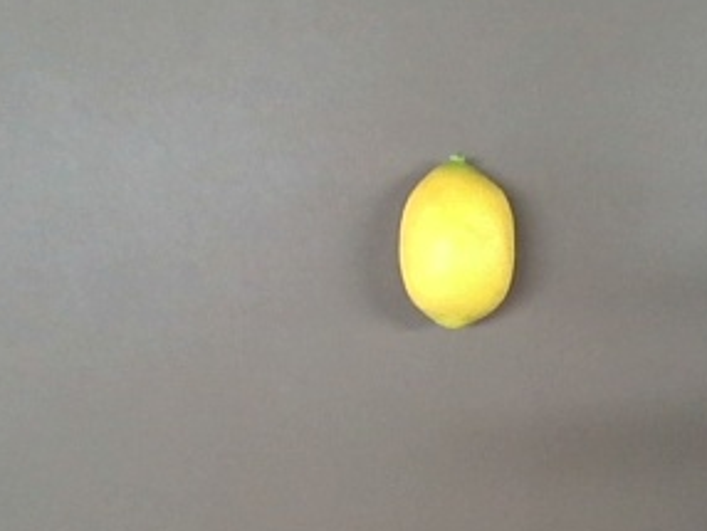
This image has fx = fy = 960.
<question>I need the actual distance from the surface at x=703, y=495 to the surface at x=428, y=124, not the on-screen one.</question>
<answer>271 millimetres.</answer>
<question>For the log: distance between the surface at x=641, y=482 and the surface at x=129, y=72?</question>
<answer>382 millimetres.</answer>
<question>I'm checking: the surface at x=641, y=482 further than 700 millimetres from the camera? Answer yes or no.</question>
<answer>No.</answer>
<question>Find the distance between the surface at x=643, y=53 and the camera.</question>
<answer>544 millimetres.</answer>
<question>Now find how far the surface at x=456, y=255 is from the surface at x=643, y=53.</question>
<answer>167 millimetres.</answer>
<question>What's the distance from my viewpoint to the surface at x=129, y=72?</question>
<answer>566 millimetres.</answer>
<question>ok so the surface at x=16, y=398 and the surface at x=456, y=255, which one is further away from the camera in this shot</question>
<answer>The surface at x=16, y=398.</answer>
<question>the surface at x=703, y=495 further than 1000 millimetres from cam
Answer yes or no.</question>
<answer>No.</answer>
